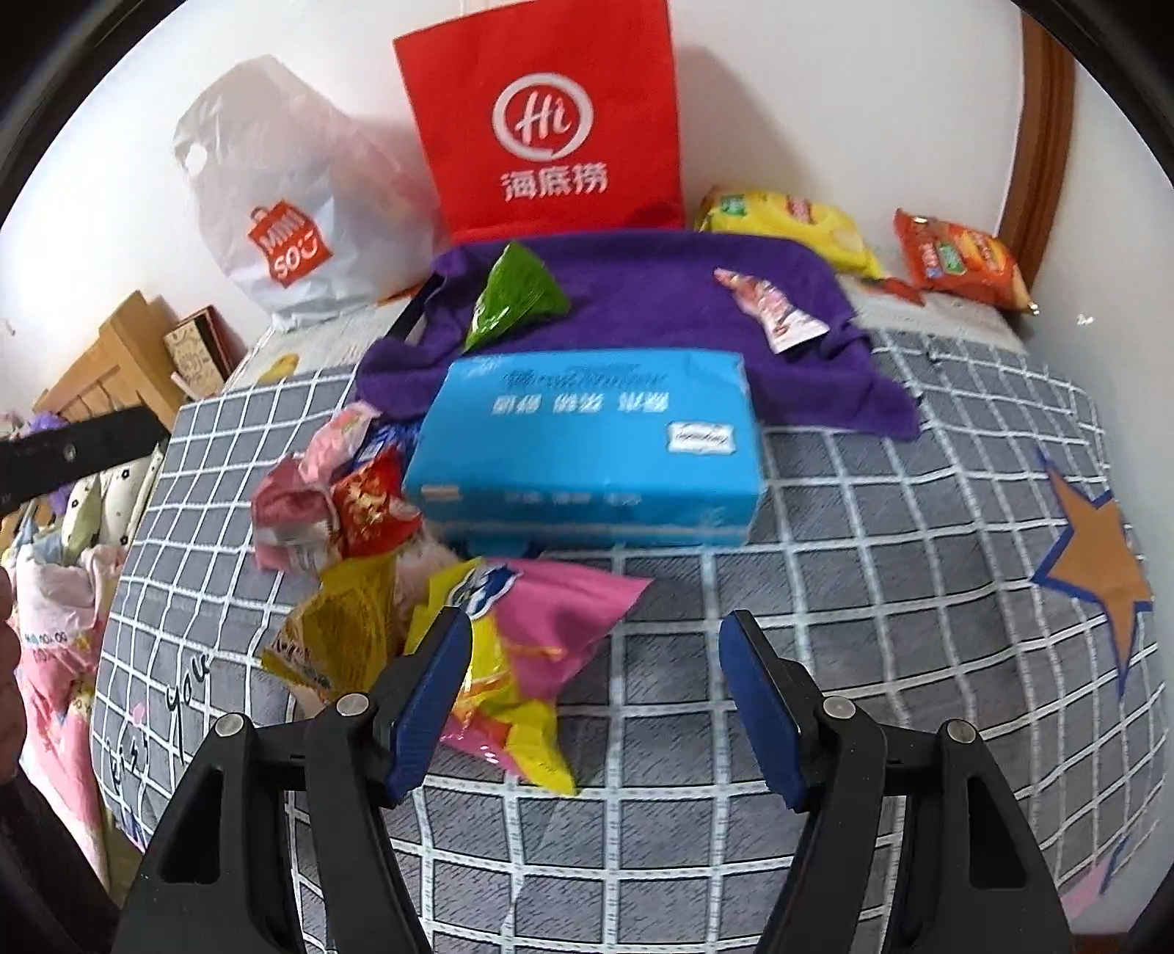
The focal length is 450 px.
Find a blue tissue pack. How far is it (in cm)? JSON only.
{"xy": [593, 448], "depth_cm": 18.2}
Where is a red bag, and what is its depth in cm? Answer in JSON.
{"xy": [552, 120], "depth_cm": 27.3}
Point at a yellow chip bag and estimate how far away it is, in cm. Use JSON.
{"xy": [332, 647], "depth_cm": 13.9}
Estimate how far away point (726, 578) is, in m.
0.202
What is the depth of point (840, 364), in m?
0.248
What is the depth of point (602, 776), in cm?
15.3
